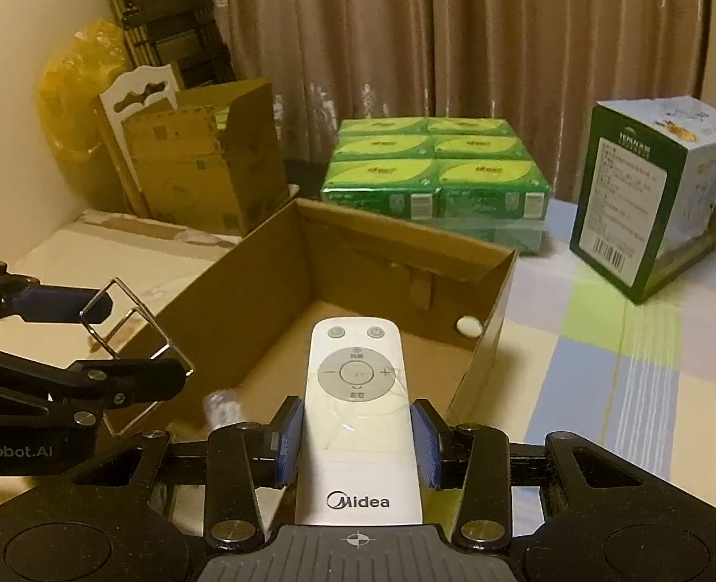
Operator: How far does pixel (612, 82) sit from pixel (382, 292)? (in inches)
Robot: 45.9 inches
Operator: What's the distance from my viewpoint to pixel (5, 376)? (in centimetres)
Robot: 9.6 centimetres
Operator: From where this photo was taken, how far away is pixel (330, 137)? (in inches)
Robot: 67.2 inches
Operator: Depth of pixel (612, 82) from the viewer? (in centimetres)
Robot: 102.2 centimetres
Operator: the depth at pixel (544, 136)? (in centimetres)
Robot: 129.2 centimetres
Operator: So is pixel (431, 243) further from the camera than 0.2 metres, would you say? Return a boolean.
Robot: true
